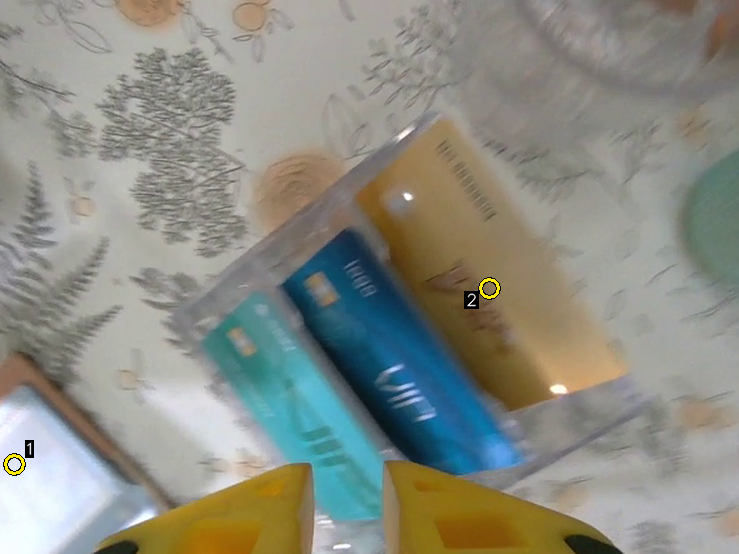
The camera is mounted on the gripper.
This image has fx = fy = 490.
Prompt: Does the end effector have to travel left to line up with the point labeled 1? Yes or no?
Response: Yes.

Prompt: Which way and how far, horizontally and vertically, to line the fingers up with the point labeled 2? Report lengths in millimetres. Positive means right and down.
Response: [42, -14]

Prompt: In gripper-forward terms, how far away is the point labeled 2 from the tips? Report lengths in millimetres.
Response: 61

